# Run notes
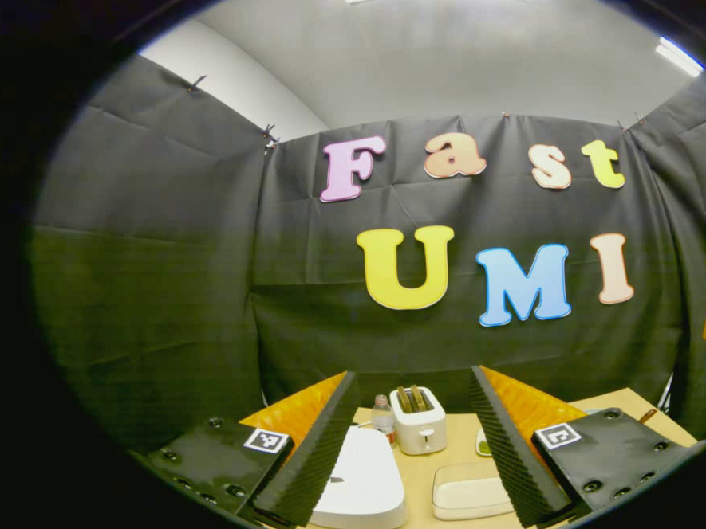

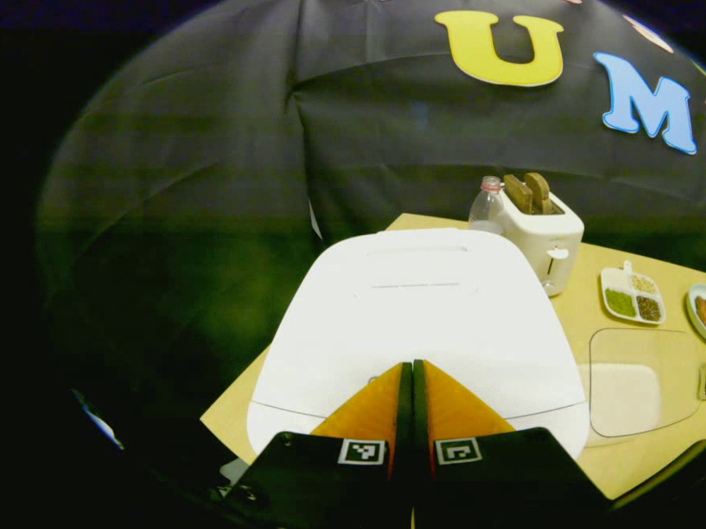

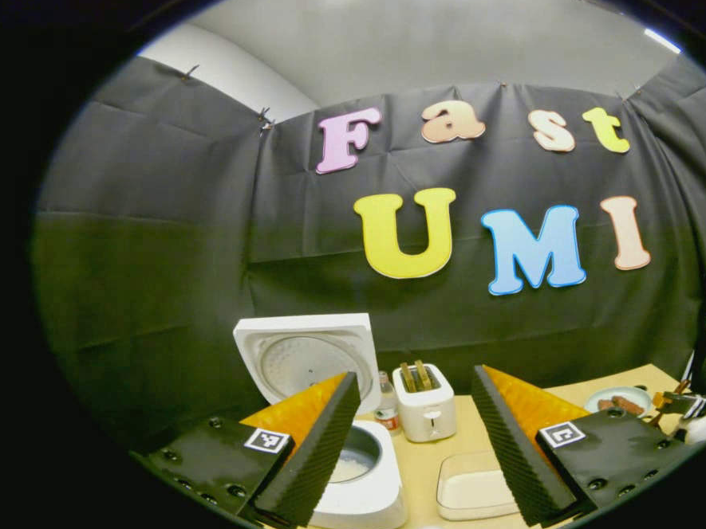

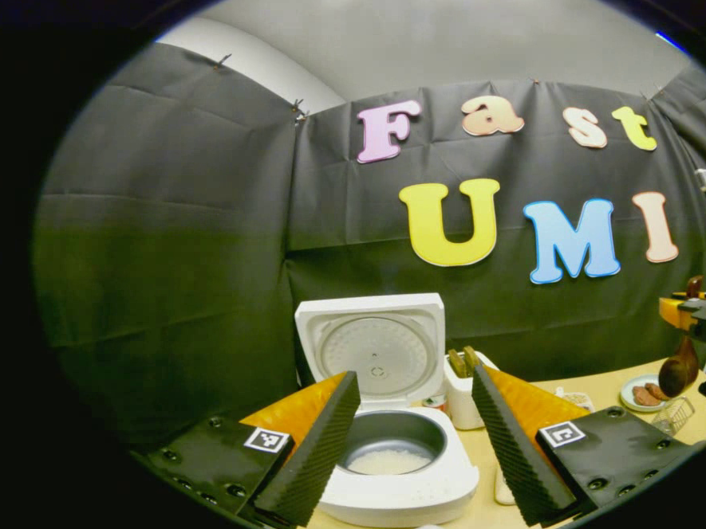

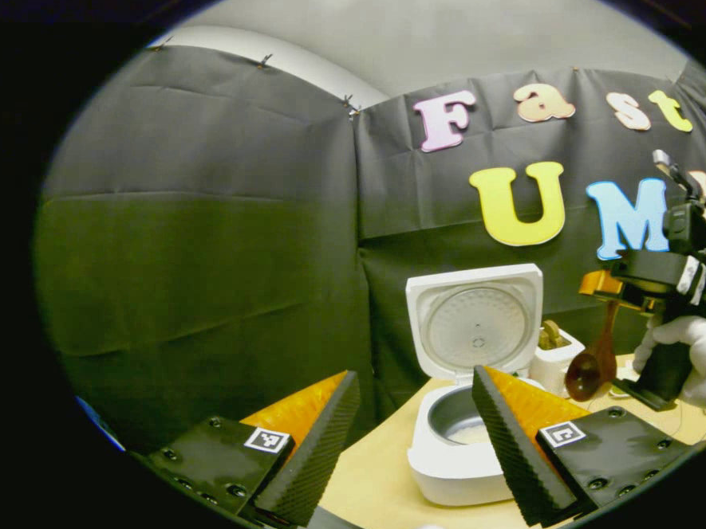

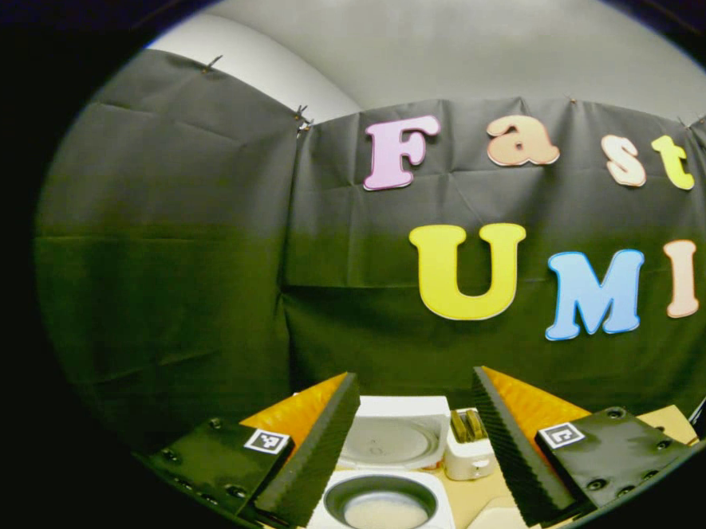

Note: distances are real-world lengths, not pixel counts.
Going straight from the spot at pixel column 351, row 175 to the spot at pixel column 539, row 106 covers 84.2 cm.
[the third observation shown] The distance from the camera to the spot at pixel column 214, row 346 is 84.6 cm.
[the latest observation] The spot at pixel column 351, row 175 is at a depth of 95.3 cm.
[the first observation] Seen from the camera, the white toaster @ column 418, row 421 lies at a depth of 53.4 cm.
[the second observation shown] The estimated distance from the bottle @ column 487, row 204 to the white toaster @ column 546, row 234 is 11.7 cm.
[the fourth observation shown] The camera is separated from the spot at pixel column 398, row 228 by 91.3 cm.
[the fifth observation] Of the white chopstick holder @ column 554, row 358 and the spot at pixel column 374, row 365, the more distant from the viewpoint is the spot at pixel column 374, row 365.
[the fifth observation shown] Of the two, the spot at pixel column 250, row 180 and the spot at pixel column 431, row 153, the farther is the spot at pixel column 431, row 153.
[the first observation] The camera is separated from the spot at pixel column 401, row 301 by 90.7 cm.
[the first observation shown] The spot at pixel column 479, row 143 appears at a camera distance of 88.2 cm.
